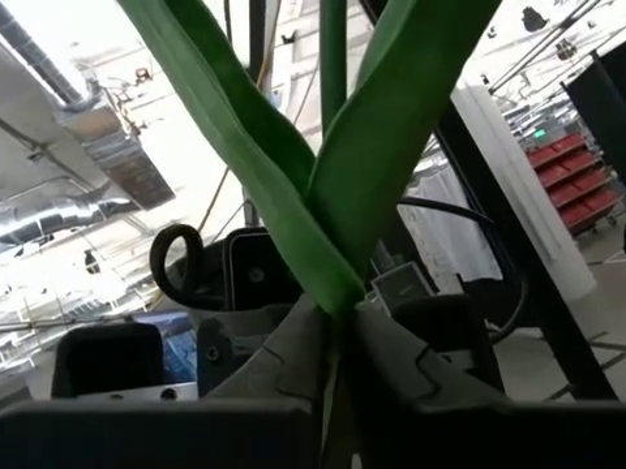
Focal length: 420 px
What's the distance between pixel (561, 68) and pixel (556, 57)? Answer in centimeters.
Roughly 13.2 cm in a straight line.
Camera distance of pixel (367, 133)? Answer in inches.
3.9 in.
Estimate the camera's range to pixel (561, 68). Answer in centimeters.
Depth: 473.5 cm.
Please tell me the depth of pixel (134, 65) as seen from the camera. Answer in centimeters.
Maybe 259.5 cm.
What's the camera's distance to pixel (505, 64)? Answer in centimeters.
The depth is 488.1 cm.
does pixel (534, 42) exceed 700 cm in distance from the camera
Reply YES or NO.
NO
